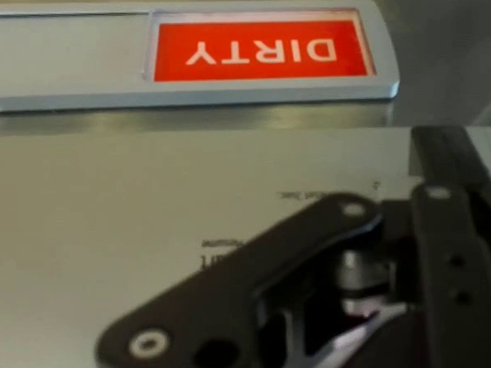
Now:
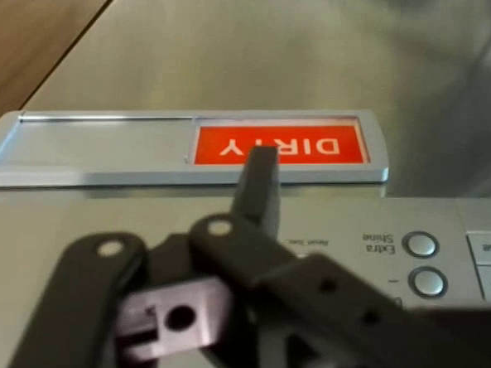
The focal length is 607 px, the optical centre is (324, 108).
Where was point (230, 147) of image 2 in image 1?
[199, 54]
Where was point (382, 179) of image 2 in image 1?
[391, 95]
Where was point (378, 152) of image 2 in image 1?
[385, 58]
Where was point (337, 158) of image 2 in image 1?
[334, 67]
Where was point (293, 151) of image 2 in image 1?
[279, 57]
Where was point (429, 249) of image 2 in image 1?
hidden
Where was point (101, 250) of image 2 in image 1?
on the gripper
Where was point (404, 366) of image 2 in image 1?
on the gripper
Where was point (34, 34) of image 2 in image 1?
out of view
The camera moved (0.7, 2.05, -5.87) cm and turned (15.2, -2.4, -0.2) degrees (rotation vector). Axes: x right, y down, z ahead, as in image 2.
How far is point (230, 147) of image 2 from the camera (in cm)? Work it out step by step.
In image 1: (199, 54)
Lens distortion: small
Corrected for the turn = (199, 54) rotated by (-15.2, 2.4, 0.2) degrees = (224, 216)
Parallax in y = 216 - 147 = 69 px
Pixels from centre = 216 - 108 = 108 px
Depth = (focal length × move down - pixels from centre × move ahead) / parallax = (607 × 2.05 - 108 × (-5.87)) / 69 = (1244.35 - (-633.96)) / 69 = 1878.31 / 69 = 27.2 cm
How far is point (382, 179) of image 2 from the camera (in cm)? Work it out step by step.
In image 1: (391, 95)
Lens distortion: small
Corrected for the turn = (391, 95) rotated by (-15.2, 2.4, 0.2) degrees = (419, 260)
Parallax in y = 260 - 179 = 81 px
Pixels from centre = 260 - 108 = 152 px
Depth = (focal length × move down - pixels from centre × move ahead) / parallax = (607 × 2.05 - 152 × (-5.87)) / 81 = (1244.35 - (-892.24)) / 81 = 2136.59 / 81 = 26.4 cm
